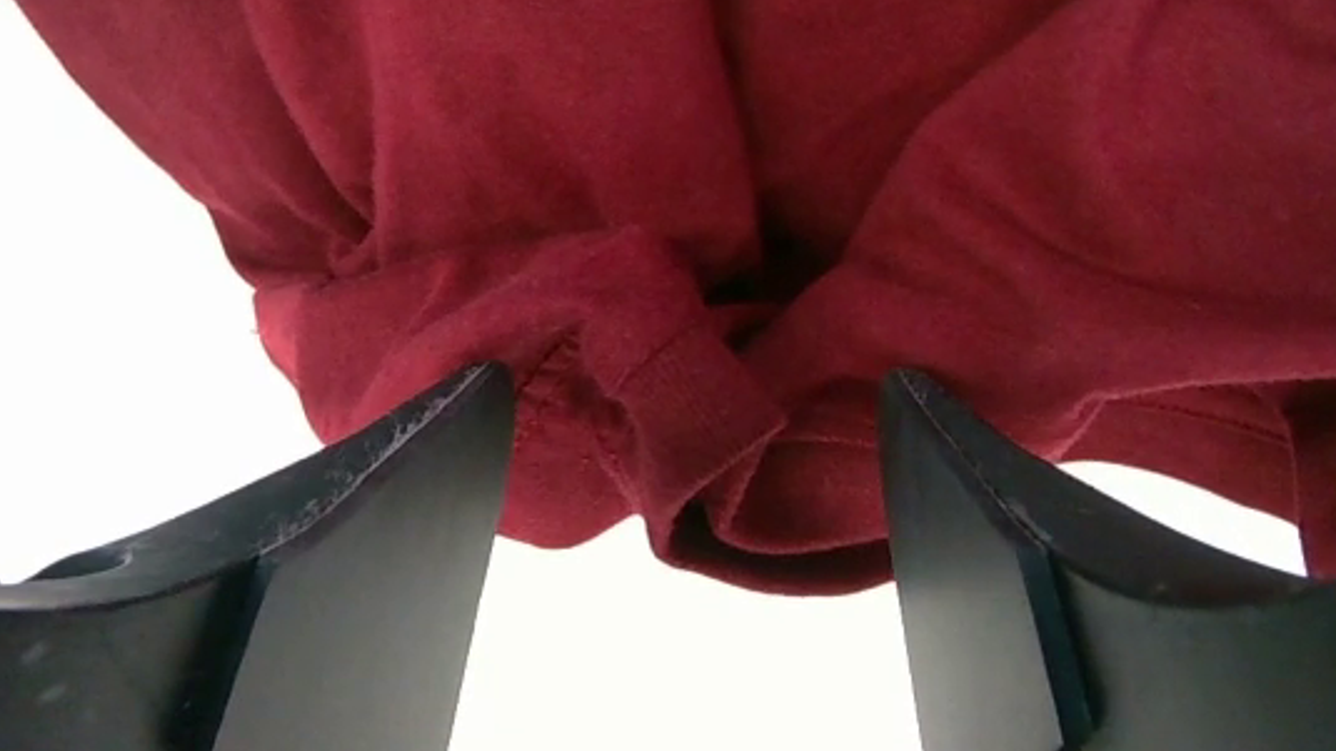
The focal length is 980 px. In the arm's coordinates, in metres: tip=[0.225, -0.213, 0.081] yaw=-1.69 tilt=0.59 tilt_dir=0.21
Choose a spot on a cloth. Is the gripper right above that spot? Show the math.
Cloth: at (710, 46)
Going straight down, the gripper lands at: (689, 385)
Error right in the image ≈ 0.000 m
Error up in the image ≈ 0.049 m
Image right, in the arm's axes = (cos(yaw), sin(yaw)) = (cos(-1.69), sin(-1.69)) = (-0.119, -0.993)
Image up, in the arm's axes = (-sin(yaw), cos(yaw)) = (0.993, -0.119)
Move = error right × image right + error up × image up = 0.000 × (-0.119, -0.993) + 0.049 × (0.993, -0.119) = (0.049, -0.006) m
Target = tip + move = (0.225, -0.213) + (0.049, -0.006) = (0.274, -0.219) m
Length of the move = √(0.049² + (-0.006)²) = 0.049 m
Lined up (within 0.02 m)? 0.049 ≥ 0.02, so no
